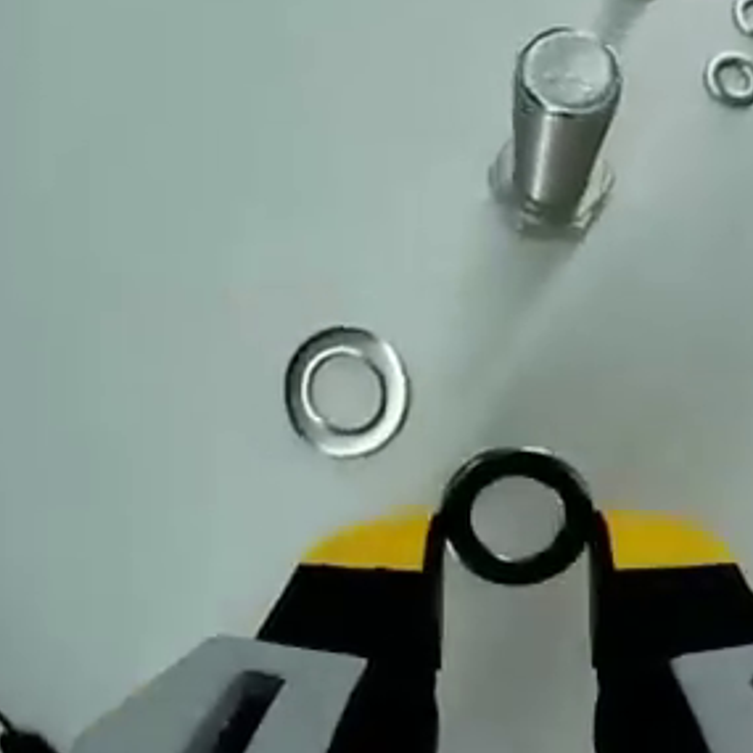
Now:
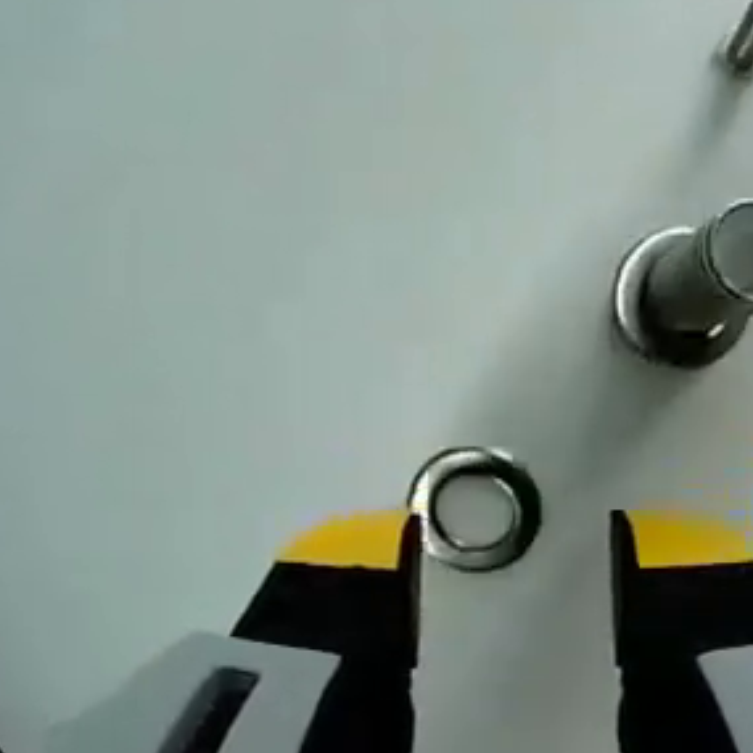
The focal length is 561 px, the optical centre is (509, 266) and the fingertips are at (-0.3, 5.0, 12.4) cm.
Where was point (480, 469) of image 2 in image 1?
[354, 348]
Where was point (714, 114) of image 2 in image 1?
[611, 24]
